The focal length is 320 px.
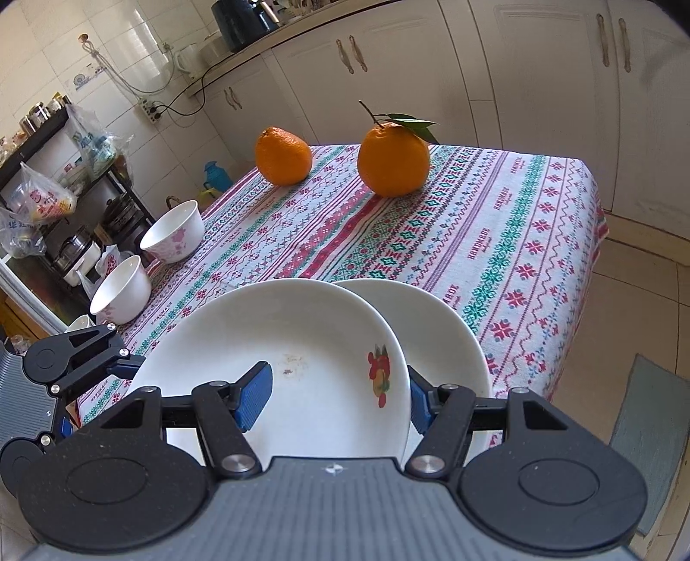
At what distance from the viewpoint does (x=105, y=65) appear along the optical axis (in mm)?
1120

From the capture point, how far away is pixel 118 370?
0.189 metres

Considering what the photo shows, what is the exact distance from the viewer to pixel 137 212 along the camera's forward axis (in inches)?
56.65

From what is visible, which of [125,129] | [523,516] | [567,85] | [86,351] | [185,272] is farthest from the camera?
[125,129]

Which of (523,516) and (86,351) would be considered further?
(86,351)

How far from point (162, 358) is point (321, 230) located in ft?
0.753

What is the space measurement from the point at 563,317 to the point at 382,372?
153 mm

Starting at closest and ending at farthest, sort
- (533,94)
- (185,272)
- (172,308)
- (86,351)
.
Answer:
(86,351) → (172,308) → (185,272) → (533,94)

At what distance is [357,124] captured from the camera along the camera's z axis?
114.4 cm

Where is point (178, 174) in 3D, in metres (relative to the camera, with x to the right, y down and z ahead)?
(-0.952, -0.741, 1.704)

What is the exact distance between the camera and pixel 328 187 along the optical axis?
419 mm

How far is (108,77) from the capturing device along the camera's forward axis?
1.168 m

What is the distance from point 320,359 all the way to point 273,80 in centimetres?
143.7

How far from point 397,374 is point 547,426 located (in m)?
0.065

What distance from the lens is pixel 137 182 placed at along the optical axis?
61.01 inches

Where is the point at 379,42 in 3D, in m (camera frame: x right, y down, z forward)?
(0.143, -0.806, 0.778)

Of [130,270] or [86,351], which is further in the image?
[130,270]

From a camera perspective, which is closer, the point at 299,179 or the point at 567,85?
the point at 299,179

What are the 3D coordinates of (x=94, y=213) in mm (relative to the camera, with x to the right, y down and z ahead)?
(-1355, -466, 1402)

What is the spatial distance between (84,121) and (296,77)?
3.215ft

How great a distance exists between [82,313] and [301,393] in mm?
1638

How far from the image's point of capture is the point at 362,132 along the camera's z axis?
116.4 cm

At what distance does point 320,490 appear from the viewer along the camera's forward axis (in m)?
0.050
